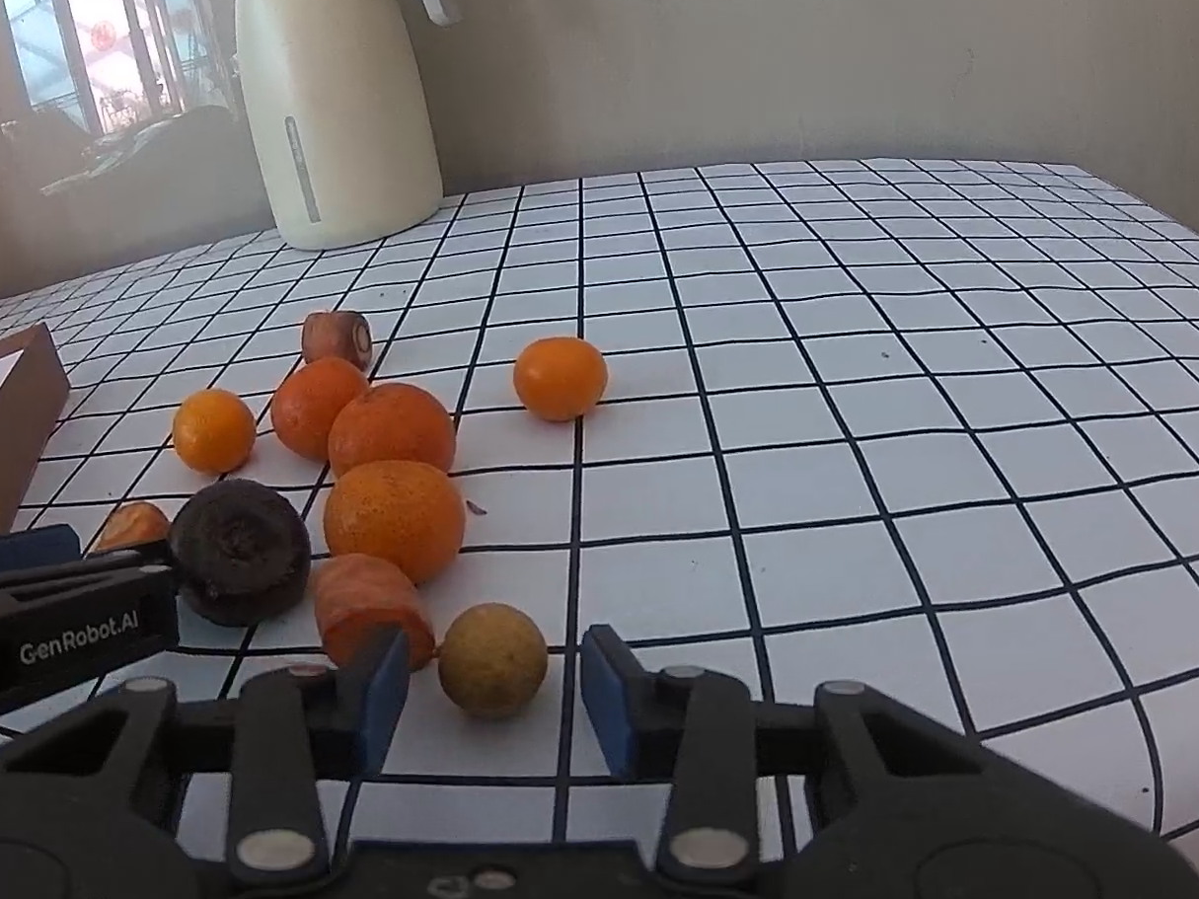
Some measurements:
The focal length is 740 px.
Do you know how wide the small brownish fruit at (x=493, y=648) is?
I'd estimate 24 mm.

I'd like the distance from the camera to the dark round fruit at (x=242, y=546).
The dark round fruit at (x=242, y=546) sits about 201 mm away.

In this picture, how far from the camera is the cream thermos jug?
It's 441 mm away.

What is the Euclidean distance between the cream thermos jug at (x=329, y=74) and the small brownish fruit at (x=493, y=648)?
Roughly 433 mm.

